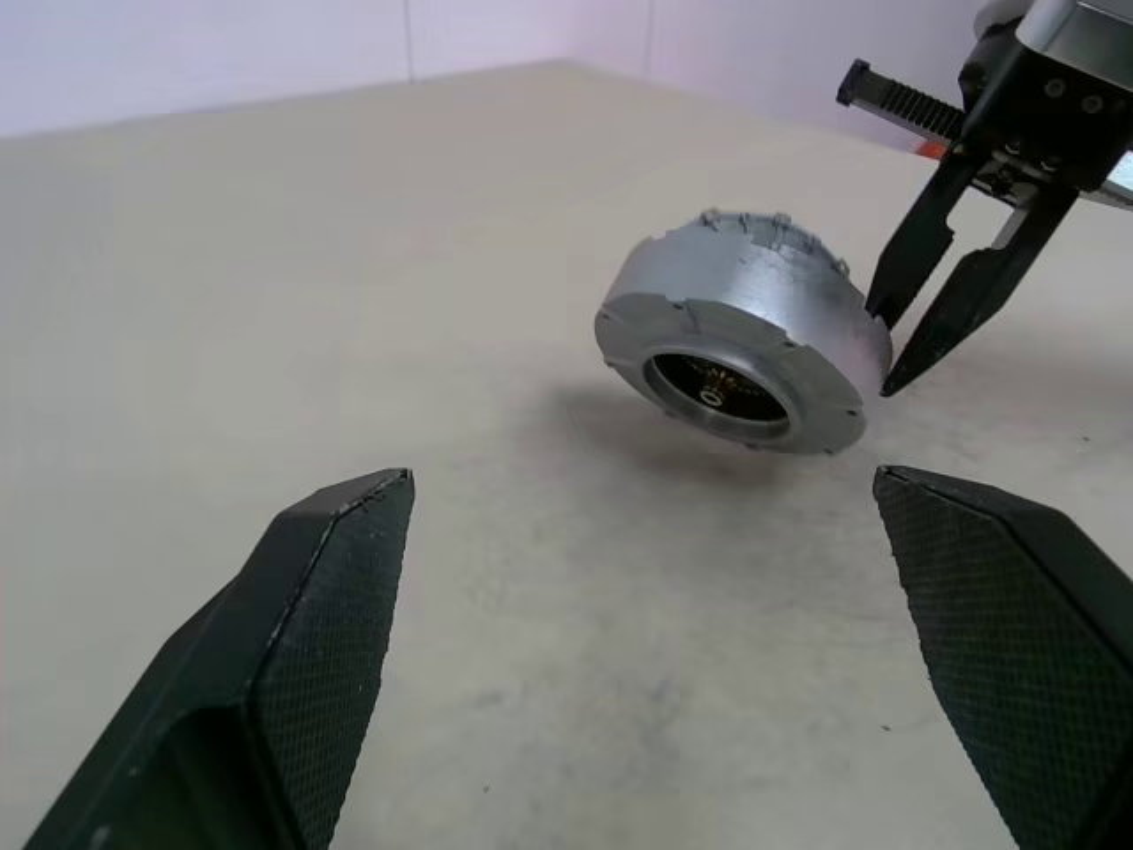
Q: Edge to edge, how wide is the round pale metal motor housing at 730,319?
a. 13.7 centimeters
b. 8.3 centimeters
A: b
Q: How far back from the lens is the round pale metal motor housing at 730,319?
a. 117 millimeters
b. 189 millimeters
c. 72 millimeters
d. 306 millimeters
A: b
